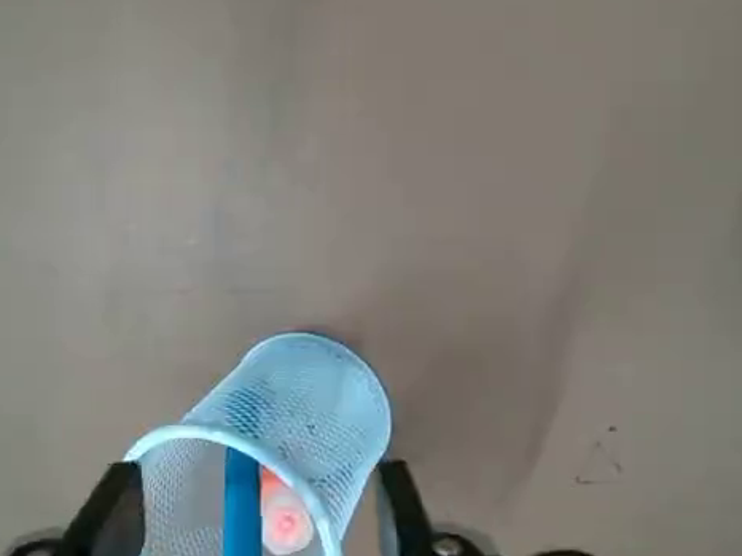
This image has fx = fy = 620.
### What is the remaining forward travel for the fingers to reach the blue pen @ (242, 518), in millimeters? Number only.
65

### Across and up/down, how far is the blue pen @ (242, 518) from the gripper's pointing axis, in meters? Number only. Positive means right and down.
(-0.011, 0.046)

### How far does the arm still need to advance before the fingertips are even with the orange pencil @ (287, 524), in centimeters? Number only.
7.4

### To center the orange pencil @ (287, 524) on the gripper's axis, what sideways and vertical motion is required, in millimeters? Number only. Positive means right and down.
(5, 54)

